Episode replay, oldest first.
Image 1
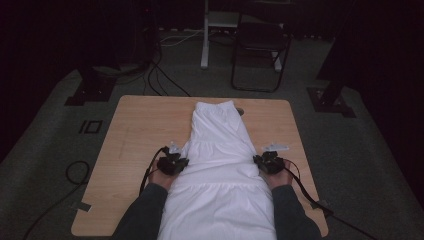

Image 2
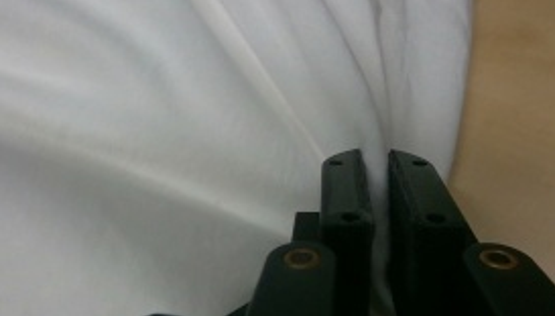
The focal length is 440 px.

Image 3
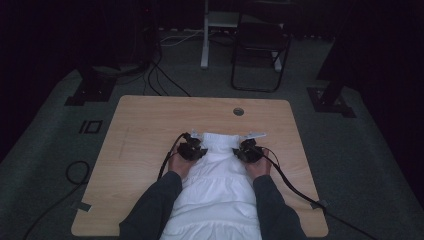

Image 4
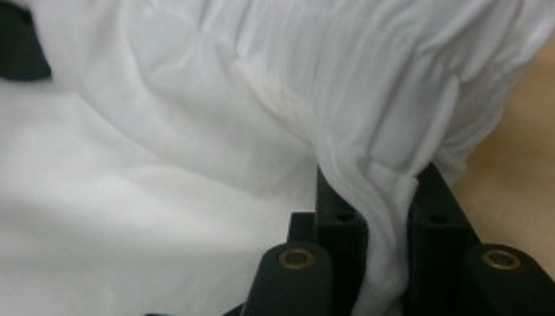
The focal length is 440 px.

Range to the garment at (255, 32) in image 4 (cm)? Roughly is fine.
10 cm from the camera.
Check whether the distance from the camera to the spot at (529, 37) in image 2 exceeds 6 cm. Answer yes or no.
Yes.
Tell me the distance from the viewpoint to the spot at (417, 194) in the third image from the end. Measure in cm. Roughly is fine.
The camera is 8 cm from the spot at (417, 194) in the third image from the end.
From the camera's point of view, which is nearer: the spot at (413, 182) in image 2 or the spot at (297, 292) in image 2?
the spot at (297, 292) in image 2
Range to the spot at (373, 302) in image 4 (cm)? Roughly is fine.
The spot at (373, 302) in image 4 sits about 8 cm away.
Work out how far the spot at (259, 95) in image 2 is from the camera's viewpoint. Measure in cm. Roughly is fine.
It's 13 cm away.
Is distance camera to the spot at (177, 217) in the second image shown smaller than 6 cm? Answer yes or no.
No.
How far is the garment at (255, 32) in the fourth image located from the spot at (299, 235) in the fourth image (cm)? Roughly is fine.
About 5 cm apart.
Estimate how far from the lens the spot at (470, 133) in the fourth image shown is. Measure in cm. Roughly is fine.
Maybe 10 cm.
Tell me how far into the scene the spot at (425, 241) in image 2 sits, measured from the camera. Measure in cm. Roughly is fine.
I'd estimate 7 cm.
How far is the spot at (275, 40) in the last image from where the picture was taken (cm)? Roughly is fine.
Its depth is about 10 cm.
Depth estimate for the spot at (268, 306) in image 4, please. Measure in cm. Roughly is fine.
6 cm.
